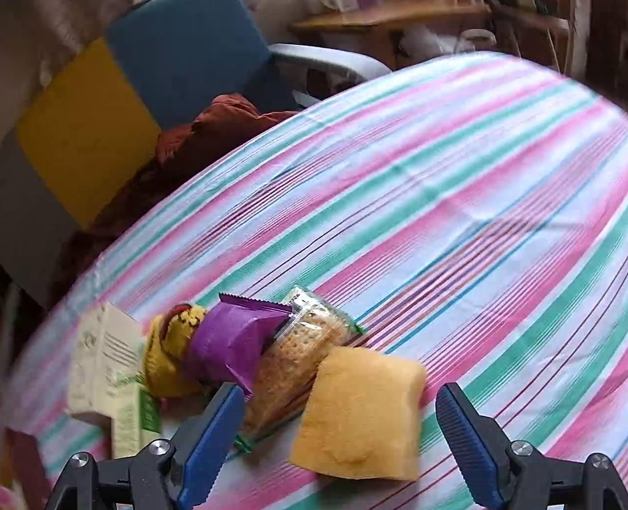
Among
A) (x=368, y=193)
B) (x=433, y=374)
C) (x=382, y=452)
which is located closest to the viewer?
(x=382, y=452)

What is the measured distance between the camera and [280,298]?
0.732ft

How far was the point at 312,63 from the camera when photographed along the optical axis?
0.591m

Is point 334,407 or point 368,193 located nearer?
point 334,407

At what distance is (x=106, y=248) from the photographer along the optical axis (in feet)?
1.783

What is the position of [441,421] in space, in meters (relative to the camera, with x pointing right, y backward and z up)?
(0.049, -0.096, -0.063)

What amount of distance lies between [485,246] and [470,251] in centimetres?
1.3

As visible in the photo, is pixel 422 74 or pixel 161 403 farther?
pixel 422 74

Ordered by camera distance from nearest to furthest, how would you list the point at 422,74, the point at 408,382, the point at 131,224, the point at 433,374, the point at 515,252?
the point at 408,382 < the point at 433,374 < the point at 515,252 < the point at 422,74 < the point at 131,224

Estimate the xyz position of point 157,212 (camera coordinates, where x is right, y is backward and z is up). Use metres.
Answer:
(-0.208, -0.366, 0.063)

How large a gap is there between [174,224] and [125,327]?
5.56 inches

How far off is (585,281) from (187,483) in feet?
0.812

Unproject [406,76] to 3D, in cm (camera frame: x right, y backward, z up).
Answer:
(13.0, -38.8, 27.7)

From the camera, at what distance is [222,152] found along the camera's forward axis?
0.406 metres

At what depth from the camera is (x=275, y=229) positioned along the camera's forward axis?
268mm

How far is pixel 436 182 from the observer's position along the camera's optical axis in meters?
0.244

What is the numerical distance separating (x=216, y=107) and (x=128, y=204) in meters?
0.417

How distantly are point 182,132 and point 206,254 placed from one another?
0.483 metres

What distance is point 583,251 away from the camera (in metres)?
0.163

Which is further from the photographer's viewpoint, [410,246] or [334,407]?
[410,246]

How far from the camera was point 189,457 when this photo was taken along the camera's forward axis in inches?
2.59

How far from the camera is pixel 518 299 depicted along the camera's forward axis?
6.41 inches

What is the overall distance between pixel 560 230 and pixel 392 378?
0.180 metres
